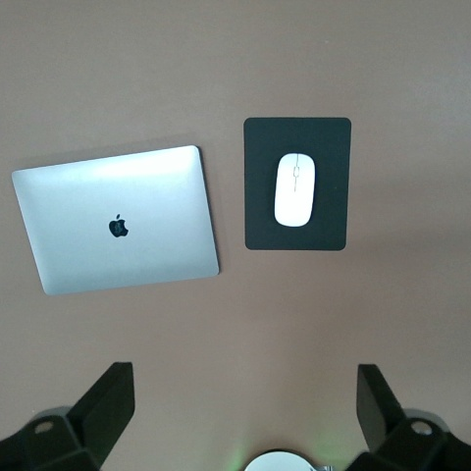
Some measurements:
Operator: how much distance between gripper fingers and the mouse seen at (295, 188)
No need to be exact. Answer in a sentence.
Robot: From the fingertips, the distance to the mouse seen at (295, 188) comes to 44 cm.
